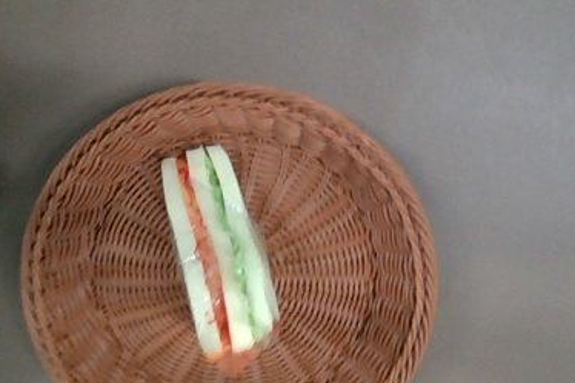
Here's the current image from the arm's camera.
the sandwich aperture needed - 5.2 centimetres
length of the sandwich - 15.1 centimetres
distance between the sandwich at [217, 239] and the basket at [337, 211] - 10.8 centimetres
range to the basket - 45.0 centimetres
the sandwich observed depth - 38.1 centimetres
